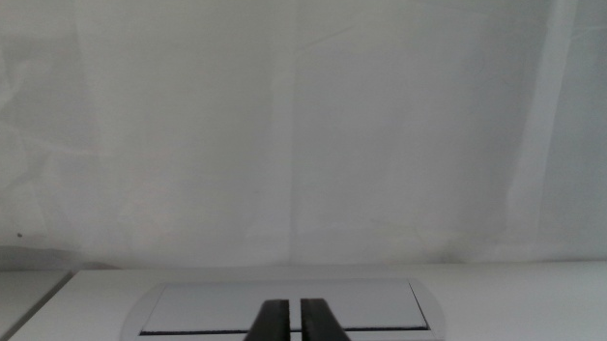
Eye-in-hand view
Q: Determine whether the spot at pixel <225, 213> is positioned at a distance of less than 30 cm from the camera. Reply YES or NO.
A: NO
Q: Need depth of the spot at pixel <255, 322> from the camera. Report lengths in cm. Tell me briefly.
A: The spot at pixel <255, 322> appears at a camera distance of 10.2 cm.
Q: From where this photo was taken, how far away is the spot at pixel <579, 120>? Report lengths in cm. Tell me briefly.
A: The depth of the spot at pixel <579, 120> is 52.4 cm.
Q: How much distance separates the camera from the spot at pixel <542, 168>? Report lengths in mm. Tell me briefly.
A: Relative to the camera, the spot at pixel <542, 168> sits at a depth of 543 mm.
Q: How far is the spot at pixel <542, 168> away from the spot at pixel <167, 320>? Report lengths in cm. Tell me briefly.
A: distance from the spot at pixel <542, 168> to the spot at pixel <167, 320> is roughly 47.6 cm
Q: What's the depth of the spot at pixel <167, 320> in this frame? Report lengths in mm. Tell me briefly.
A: The estimated depth of the spot at pixel <167, 320> from the camera is 465 mm.
